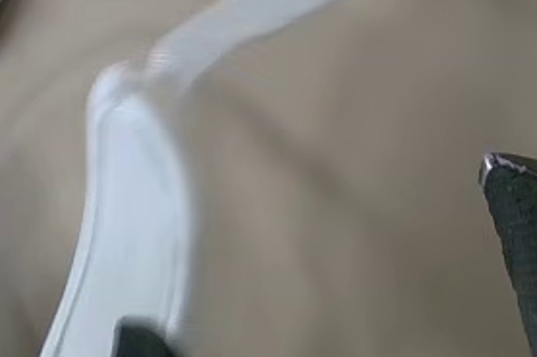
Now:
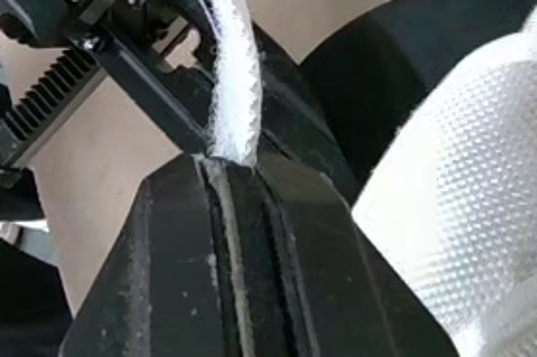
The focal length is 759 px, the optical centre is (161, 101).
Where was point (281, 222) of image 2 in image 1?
on the gripper
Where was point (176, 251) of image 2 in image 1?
on the gripper
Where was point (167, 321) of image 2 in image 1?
on the gripper
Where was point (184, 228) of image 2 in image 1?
on the gripper
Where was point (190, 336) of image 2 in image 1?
on the gripper
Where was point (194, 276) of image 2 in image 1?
on the gripper
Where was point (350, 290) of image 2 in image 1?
on the gripper
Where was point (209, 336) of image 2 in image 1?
on the gripper
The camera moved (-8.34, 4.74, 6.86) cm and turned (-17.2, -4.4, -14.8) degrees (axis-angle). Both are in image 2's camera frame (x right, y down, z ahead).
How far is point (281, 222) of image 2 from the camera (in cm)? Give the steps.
In image 1: it moves with the camera, so can't triangulate
Depth by eye ~ 7.0 cm
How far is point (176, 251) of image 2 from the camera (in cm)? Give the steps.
In image 1: it moves with the camera, so can't triangulate
Depth by eye ~ 6.6 cm
